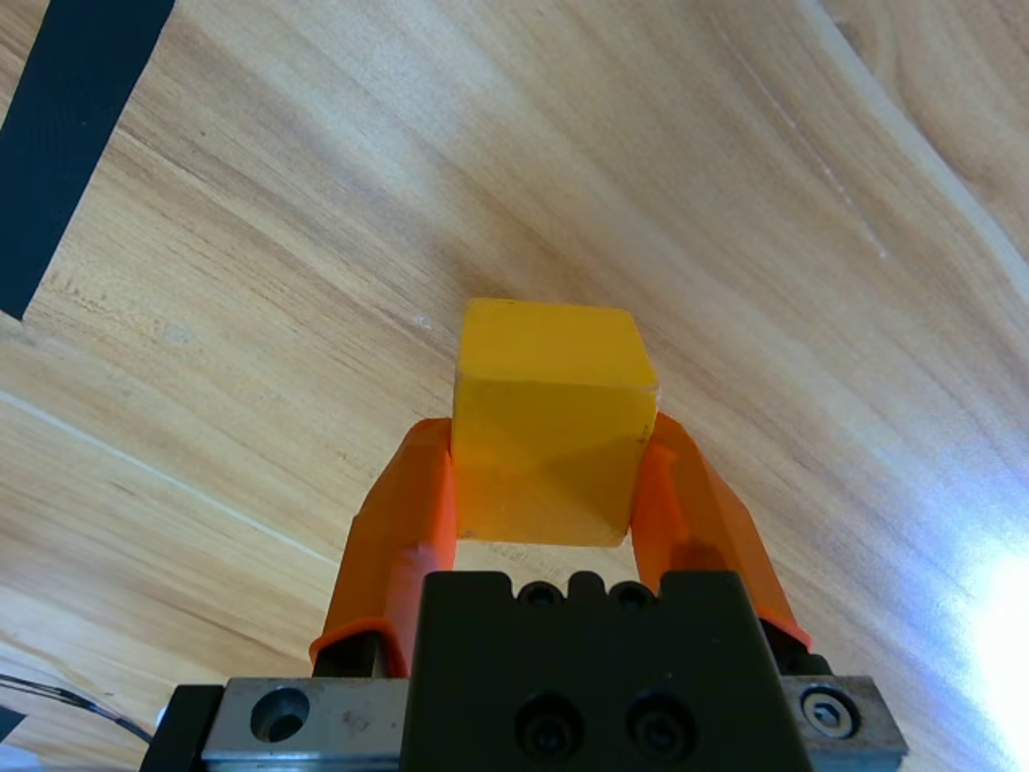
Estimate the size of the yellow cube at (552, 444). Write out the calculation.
Actual size ≈ 5.3 cm
Edge pixels: (546, 542), (562, 304)
Apparent size = √((562 − 546)² + (542 − 304)²) = 239 px
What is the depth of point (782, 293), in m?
0.172
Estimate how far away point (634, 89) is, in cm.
14.4
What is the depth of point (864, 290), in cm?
17.2
